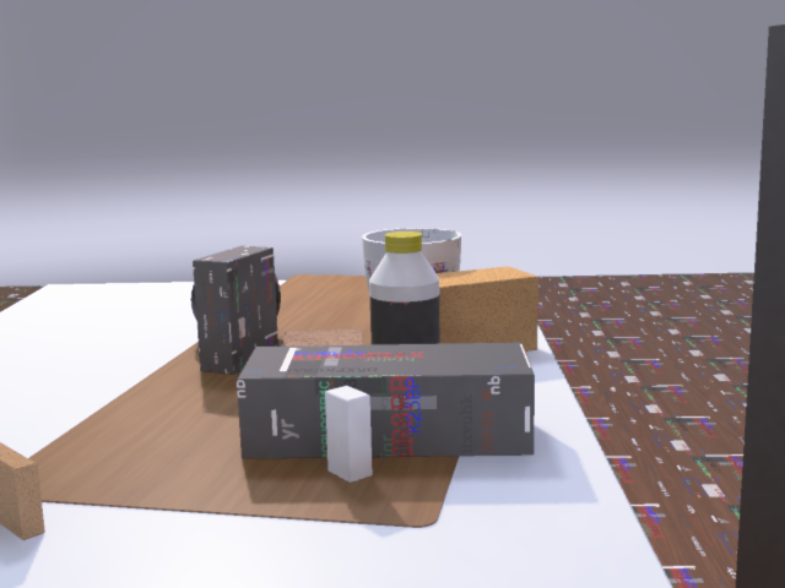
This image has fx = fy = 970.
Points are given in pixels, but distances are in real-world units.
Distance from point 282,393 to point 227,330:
0.203 meters
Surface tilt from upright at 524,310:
0 deg
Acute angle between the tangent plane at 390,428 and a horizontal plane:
90 deg
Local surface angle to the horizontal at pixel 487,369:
1 deg
